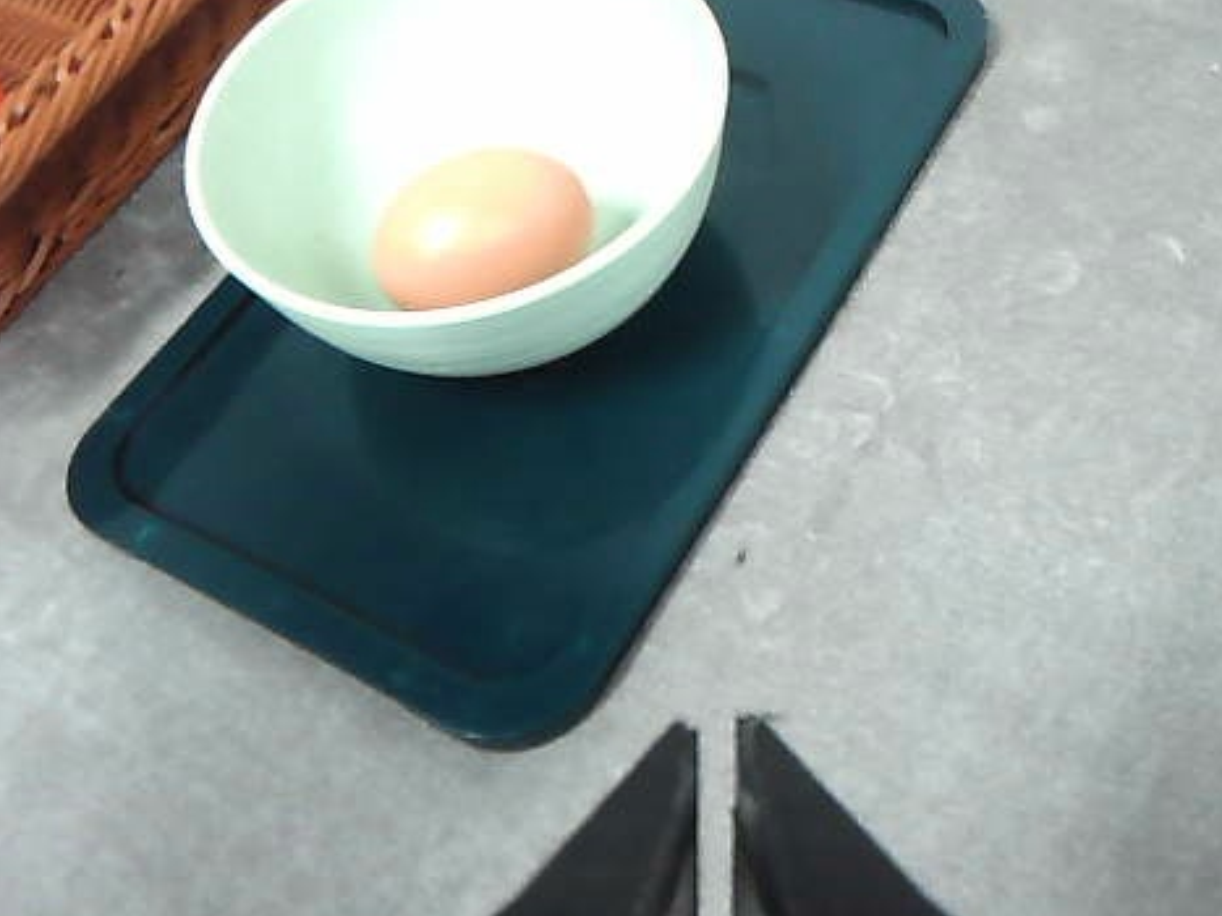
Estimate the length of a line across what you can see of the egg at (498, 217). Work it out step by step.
Physical span ~ 6.0 cm
Endpoints: (369, 261), (585, 189)
Apparent span = sqrt((585 - 369)**2 + (261 - 189)**2) = 228 px
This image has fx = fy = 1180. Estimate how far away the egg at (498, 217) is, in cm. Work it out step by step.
Depth = focal length * physical span / apparent span = 1180 * 6.0 / 228 = 31.1 cm
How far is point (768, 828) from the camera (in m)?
0.098
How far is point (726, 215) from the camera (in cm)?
33.9
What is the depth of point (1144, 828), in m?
0.249
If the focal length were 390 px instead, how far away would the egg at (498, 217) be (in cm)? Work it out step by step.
Depth = focal length * physical span / apparent span = 390 * 6.0 / 228 = 10.3 cm
